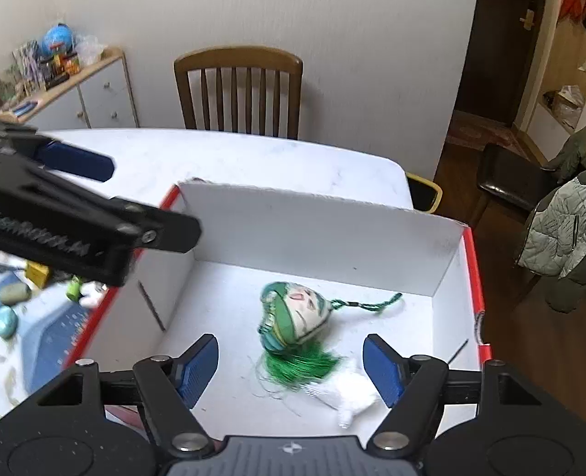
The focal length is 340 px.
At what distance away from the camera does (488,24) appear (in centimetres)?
193.5

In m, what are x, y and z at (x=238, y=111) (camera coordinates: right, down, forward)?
(-0.198, -0.466, 1.192)

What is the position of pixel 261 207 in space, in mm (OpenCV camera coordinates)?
(-29, -29, 320)

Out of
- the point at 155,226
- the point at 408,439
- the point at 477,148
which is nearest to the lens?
the point at 408,439

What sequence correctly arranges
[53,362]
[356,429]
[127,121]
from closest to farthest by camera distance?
[356,429] < [53,362] < [127,121]

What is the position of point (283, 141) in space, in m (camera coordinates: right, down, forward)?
(-0.016, -0.169, 0.583)

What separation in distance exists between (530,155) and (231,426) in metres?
2.82

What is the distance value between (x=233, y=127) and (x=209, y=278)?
37.59 inches

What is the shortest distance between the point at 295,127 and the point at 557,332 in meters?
1.39

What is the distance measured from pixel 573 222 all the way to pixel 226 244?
1.11 meters

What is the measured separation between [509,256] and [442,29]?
3.621ft

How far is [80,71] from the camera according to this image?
98.7 cm

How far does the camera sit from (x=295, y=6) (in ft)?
3.14

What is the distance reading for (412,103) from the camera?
1136 mm

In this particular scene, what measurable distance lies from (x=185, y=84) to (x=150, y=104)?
311 millimetres

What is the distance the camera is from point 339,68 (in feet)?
3.60

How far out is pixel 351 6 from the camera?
929 millimetres

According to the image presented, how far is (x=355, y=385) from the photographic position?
26.8 centimetres

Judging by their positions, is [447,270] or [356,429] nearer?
[356,429]

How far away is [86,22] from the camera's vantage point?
1013 mm

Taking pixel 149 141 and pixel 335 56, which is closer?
pixel 149 141

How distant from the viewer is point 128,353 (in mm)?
249

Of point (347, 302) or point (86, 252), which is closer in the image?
point (86, 252)
